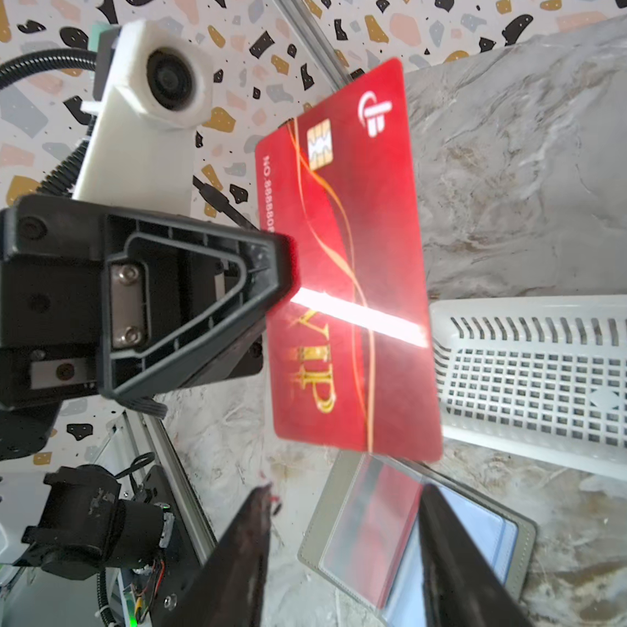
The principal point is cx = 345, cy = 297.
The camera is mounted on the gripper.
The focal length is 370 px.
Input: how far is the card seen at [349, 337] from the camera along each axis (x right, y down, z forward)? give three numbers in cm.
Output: (0.1, 1.0, 9.6)
